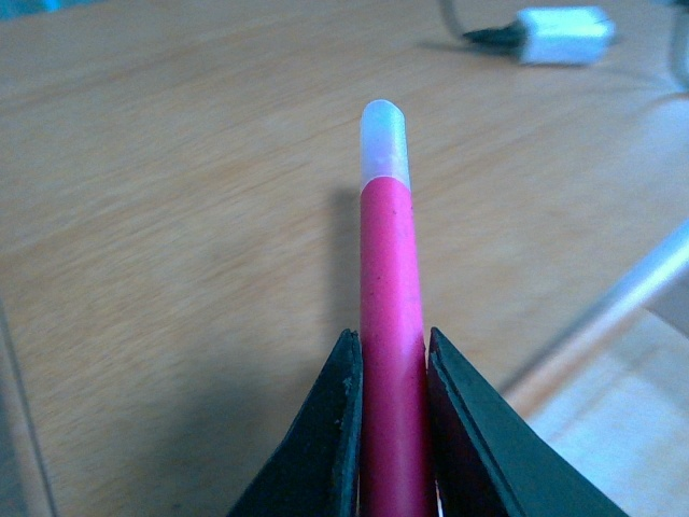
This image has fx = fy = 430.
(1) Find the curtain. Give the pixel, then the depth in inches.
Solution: There isn't a curtain in this view.
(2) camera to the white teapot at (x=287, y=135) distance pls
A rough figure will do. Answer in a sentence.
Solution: I can't answer that: there isn't a white teapot in the photo.
(3) Point to the pink marker, then give the depth in inches.
Solution: (x=387, y=248), 4 inches
